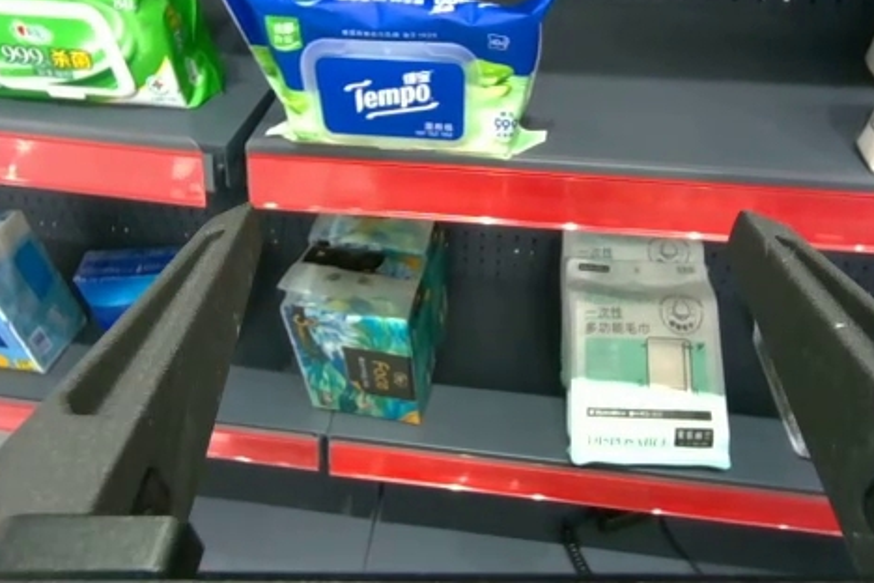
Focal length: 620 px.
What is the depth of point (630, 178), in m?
0.41
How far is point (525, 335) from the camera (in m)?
0.80
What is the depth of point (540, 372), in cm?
76.5
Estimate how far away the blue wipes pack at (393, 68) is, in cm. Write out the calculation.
Actual span ~ 18.1 cm
Endpoints: (259, 64), (535, 74)
Span in the image = sqrt((535 - 259)**2 + (74 - 64)**2) = 276 px
Depth = focal length * actual span / span in the image = 620 * 18.1 / 276 = 40.7 cm
